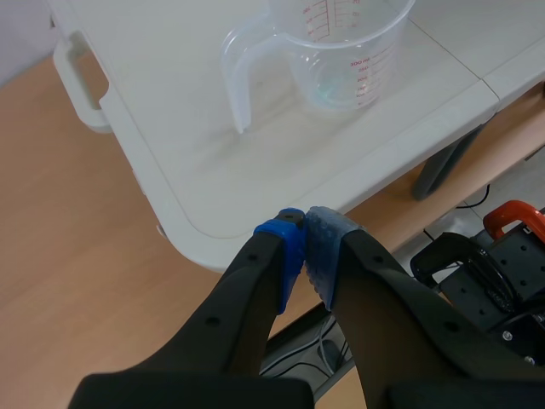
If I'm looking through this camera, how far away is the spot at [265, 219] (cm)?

25.3 cm.

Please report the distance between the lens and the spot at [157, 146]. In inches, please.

11.1 in.

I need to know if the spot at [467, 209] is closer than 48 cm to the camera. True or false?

False.

